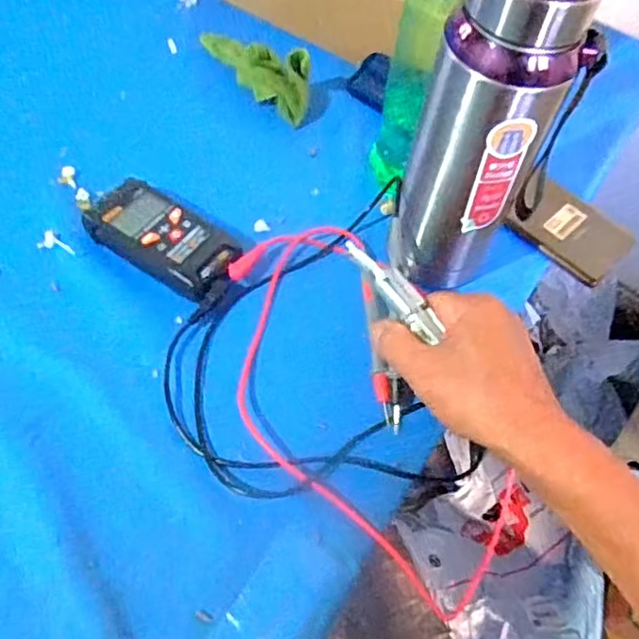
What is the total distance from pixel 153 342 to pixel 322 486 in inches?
6.15

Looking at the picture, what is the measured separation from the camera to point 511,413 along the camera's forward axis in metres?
0.351

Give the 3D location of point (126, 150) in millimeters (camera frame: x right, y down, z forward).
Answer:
(-164, -144, 554)

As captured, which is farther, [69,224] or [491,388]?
[69,224]

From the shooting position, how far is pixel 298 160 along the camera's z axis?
0.570 m

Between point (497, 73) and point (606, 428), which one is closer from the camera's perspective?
point (497, 73)

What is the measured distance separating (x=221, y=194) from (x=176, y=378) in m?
0.177

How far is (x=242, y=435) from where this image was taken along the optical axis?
0.422 metres

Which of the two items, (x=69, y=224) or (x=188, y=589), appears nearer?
(x=188, y=589)

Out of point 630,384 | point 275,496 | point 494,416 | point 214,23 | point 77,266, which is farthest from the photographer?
point 630,384

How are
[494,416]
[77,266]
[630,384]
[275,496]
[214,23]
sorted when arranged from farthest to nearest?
[630,384] → [214,23] → [77,266] → [275,496] → [494,416]

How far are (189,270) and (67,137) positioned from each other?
0.193 metres

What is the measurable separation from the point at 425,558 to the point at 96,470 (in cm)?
65.6

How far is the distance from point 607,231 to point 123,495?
0.432m

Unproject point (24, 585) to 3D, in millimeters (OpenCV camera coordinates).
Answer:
(-167, 150, 366)

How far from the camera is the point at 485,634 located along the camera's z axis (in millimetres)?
870

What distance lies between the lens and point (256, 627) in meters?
0.365

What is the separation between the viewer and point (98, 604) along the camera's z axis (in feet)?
1.182

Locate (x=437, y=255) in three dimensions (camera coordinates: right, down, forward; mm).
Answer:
(88, -47, 484)

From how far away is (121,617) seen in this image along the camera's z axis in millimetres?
358

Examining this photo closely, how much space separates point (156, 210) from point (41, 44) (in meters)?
0.263

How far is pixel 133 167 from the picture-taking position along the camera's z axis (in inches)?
21.33

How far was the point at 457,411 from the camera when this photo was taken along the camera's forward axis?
365mm
